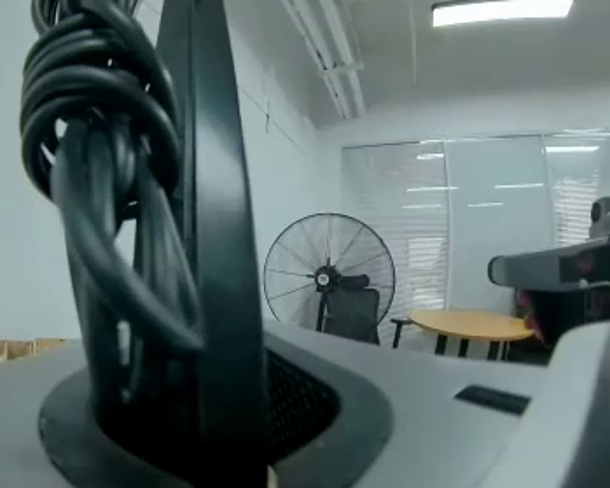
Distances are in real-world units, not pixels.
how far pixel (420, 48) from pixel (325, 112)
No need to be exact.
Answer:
1.4 meters
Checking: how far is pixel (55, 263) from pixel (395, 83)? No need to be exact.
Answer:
3.5 meters
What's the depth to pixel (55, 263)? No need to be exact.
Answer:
0.5 meters
